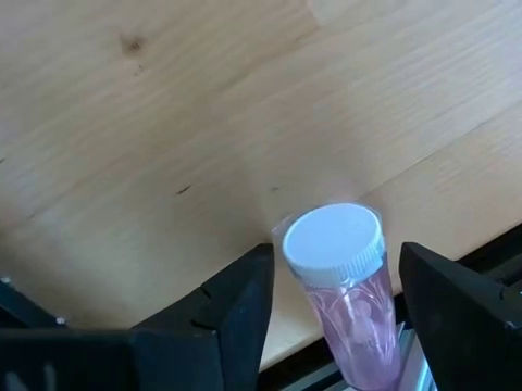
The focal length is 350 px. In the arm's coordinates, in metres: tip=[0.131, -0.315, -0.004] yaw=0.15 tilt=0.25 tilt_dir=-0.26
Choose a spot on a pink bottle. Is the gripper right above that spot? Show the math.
Pink bottle: pixel (359, 319)
Going straight down, the gripper lands at: (331, 259)
Error right in the picture ≈ 0.007 m
Error up in the picture ≈ -0.016 m
Picture right, in the arm's axes = (cos(yaw), sin(yaw)) = (cos(0.15), sin(0.15)) = (0.989, 0.149)
Picture up, in the arm's axes = (-sin(yaw), cos(yaw)) = (-0.149, 0.989)
Move = error right × picture right + error up × picture up = 0.007 × (0.989, 0.149) + (-0.016) × (-0.149, 0.989) = (0.009, -0.015) m
Target = tip + move = (0.131, -0.315) + (0.009, -0.015) = (0.140, -0.330) m
Distance to move = √(0.009² + (-0.015)²) = 0.017 m
Lined up (within 0.02 m)? 0.017 < 0.02, so yes
